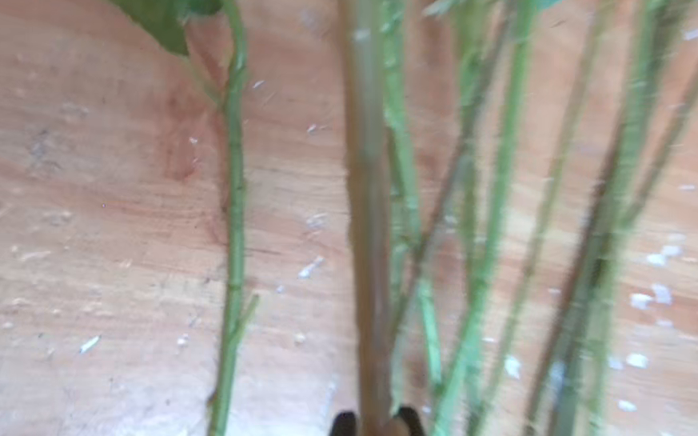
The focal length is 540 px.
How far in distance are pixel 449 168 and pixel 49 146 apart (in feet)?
0.41

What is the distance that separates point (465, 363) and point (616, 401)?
0.239 ft

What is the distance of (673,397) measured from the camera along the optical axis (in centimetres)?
23.2

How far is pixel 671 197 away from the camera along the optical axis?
0.725ft

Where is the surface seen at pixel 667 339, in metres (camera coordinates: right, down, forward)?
(0.133, 0.046, 0.228)

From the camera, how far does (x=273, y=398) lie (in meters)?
0.18

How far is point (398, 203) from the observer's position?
0.18 m

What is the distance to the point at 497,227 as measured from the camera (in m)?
0.20

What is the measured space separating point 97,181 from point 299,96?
0.07m

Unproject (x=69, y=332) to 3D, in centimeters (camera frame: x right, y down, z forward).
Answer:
(-8.0, 2.9, 16.4)

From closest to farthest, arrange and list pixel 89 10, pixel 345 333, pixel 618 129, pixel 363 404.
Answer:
pixel 363 404, pixel 89 10, pixel 345 333, pixel 618 129

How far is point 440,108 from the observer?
0.19 m

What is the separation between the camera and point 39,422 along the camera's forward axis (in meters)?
0.17

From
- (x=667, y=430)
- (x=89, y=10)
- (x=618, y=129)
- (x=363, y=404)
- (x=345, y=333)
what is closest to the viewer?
(x=363, y=404)

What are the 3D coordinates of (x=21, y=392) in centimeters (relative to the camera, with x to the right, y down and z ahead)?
(-9.1, 4.4, 16.3)

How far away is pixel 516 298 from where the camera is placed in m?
0.20

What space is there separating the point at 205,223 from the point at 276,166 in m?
0.03

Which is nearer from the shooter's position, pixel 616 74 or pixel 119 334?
pixel 119 334

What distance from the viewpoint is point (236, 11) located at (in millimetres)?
159

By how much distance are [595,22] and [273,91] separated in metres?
0.13

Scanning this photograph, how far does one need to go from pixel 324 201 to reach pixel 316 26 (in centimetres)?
5.4

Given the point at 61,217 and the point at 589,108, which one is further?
the point at 589,108

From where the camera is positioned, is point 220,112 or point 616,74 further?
point 616,74
